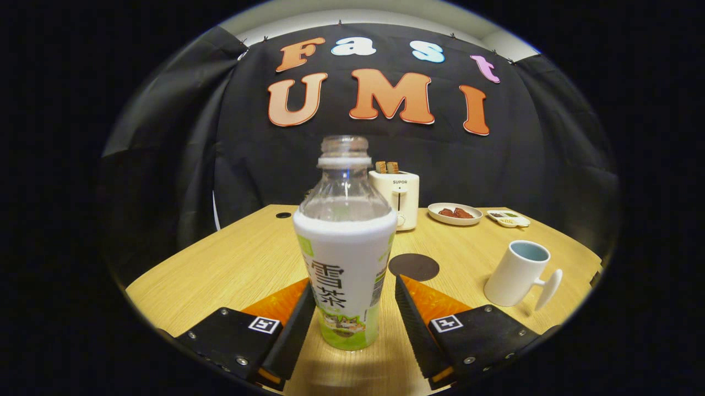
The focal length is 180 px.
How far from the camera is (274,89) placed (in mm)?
609

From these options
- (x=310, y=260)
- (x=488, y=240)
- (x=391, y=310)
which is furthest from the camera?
(x=488, y=240)

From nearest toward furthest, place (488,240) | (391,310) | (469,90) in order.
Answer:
(391,310)
(488,240)
(469,90)

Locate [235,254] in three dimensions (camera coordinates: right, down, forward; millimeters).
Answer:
(-259, 122, 309)

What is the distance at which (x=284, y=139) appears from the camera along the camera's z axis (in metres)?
0.677

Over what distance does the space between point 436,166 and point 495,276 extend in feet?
1.898

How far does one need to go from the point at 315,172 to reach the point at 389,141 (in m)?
0.324

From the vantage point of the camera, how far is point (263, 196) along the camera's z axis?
0.756m

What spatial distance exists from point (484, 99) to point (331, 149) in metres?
0.983

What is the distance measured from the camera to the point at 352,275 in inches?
3.57

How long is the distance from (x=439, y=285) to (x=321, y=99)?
31.34 inches

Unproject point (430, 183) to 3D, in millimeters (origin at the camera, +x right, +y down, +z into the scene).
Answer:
(302, -99, 685)

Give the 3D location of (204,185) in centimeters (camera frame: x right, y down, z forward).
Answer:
(-71.1, -10.5, 61.8)

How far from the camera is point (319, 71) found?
57.5 centimetres

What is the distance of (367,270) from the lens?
3.64 inches

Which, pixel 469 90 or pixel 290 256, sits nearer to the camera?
pixel 290 256

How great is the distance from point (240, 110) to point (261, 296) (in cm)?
92.5

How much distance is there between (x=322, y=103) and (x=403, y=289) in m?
0.762

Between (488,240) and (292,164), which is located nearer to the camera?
(488,240)

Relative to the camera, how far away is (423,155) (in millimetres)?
655

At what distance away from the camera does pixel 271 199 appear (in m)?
0.754

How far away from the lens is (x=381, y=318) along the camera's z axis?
18.3 centimetres

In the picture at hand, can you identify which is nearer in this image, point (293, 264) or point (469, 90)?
point (293, 264)
